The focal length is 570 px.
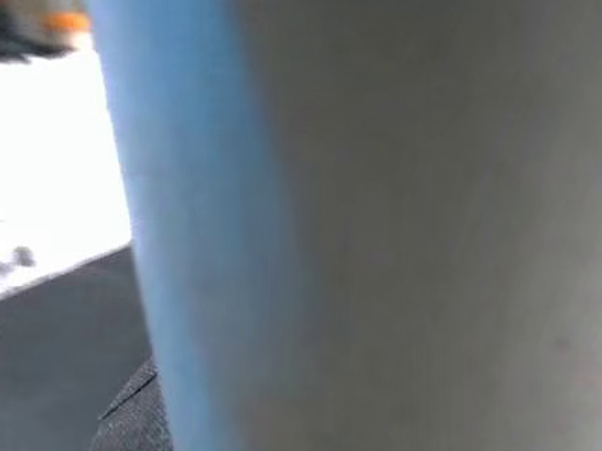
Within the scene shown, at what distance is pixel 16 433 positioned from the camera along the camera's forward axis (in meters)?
0.28

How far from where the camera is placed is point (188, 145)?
0.145 ft

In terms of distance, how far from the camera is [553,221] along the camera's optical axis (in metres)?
0.04

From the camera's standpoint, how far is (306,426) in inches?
2.04

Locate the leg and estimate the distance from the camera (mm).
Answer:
[412,216], 41 mm

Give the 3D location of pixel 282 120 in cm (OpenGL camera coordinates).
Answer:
(-0.1, 0.7, -4.0)

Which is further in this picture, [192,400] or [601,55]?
[192,400]

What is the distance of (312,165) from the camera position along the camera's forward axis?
41 millimetres

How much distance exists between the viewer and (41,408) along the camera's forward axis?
299 millimetres

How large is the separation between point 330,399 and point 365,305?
10 mm

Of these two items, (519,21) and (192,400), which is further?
(192,400)

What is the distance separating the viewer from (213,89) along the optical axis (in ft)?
0.14

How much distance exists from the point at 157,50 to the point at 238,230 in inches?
0.59

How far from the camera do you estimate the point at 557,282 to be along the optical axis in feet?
0.14

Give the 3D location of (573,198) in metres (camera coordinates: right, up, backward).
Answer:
(0.019, 0.002, -0.040)
